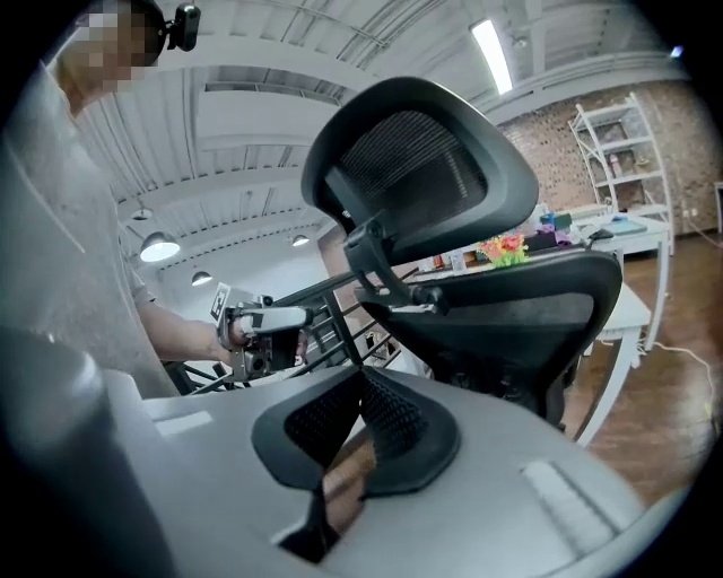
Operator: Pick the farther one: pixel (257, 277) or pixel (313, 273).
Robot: Pixel (313, 273).
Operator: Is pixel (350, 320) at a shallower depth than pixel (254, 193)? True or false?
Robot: False.
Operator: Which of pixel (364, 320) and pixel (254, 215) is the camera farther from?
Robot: Pixel (364, 320).
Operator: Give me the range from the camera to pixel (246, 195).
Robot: 8.8 feet.
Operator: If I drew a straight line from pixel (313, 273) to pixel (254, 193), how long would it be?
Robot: 13.2 feet.
